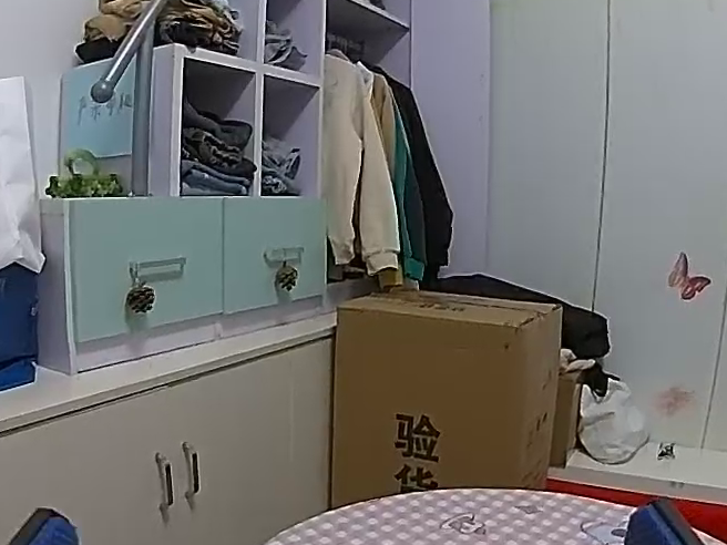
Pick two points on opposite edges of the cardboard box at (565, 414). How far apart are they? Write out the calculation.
Real span ≈ 24.3 cm
Opposite edges: (562, 465), (569, 373)
Span in the image = √((569 − 562)² + (465 − 373)²) = 92 px
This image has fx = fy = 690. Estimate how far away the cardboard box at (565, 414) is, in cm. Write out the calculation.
Distance from the camera = focal length × real span / span in the image = 690 × 24.3 / 92 = 182.2 cm
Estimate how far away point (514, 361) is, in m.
1.359
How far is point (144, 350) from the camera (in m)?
1.218
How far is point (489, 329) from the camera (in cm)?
137.1
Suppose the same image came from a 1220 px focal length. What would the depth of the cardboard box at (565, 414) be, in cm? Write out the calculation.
Distance from the camera = focal length × real span / span in the image = 1220 × 24.3 / 92 = 322.2 cm
